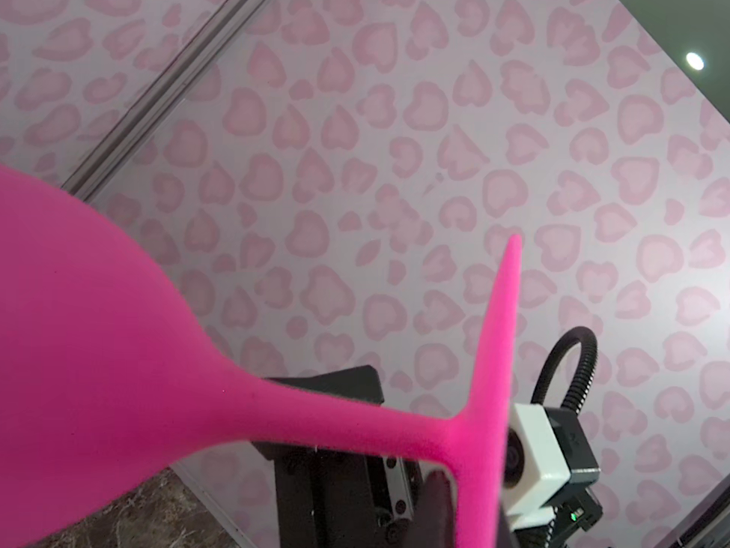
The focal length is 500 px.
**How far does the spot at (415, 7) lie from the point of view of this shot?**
It's 72.3 cm away.

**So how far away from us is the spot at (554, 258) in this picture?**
About 74.8 cm from the camera.

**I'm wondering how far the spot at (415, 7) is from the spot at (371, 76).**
The distance is about 11.8 cm.

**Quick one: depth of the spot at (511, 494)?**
The camera is 20.8 cm from the spot at (511, 494).

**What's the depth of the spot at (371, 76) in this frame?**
It's 75.7 cm away.

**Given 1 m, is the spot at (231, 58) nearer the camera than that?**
Yep

